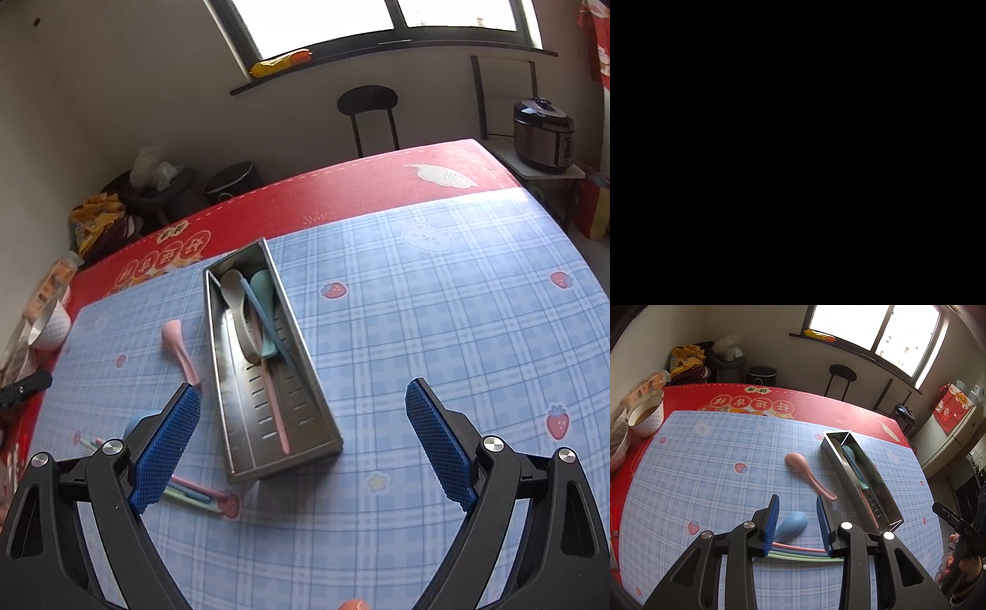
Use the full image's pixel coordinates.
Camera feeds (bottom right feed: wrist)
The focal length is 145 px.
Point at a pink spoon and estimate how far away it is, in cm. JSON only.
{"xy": [806, 469], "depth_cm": 30.4}
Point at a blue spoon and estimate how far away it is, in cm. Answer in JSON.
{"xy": [792, 525], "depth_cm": 22.6}
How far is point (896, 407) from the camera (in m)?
1.061
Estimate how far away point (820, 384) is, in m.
1.158
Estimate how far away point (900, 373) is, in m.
1.062
